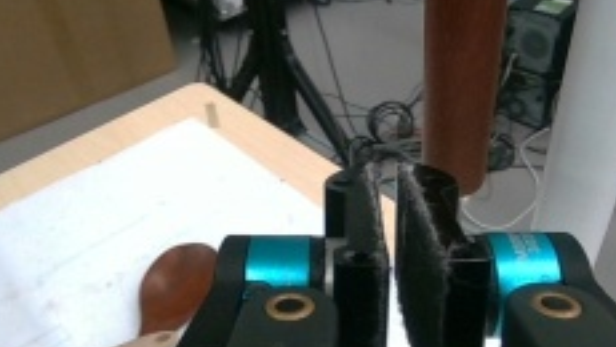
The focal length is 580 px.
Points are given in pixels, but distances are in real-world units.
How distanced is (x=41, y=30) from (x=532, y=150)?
60.53 inches

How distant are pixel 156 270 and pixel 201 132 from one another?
0.24 metres

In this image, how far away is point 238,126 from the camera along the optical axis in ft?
2.50

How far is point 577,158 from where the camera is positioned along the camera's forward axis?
136 millimetres

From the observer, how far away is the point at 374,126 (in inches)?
68.45

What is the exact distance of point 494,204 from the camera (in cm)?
150.8

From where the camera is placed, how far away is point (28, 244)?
612 millimetres

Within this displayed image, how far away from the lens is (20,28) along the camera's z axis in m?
1.81

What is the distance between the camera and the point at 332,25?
2.41 m

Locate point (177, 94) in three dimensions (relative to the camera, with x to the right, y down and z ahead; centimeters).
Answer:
(-18.8, -11.3, 84.9)

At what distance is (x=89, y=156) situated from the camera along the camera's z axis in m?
0.74

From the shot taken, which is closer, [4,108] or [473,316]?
[473,316]

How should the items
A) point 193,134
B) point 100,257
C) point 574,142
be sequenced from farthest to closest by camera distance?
1. point 193,134
2. point 100,257
3. point 574,142

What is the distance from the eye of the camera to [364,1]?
2.56m

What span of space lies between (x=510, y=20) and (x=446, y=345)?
1.67 metres

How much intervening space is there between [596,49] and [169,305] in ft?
1.50

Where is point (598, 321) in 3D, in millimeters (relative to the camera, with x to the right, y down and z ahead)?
(33, 17, 64)

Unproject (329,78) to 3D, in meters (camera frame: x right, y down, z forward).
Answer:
(0.078, -0.337, 2.089)

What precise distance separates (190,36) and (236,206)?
187.6 centimetres

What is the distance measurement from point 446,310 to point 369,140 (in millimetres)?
1607

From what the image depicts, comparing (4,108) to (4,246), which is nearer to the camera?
(4,246)

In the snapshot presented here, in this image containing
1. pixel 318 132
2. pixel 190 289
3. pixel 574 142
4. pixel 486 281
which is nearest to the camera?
pixel 486 281

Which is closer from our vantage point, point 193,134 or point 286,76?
point 193,134
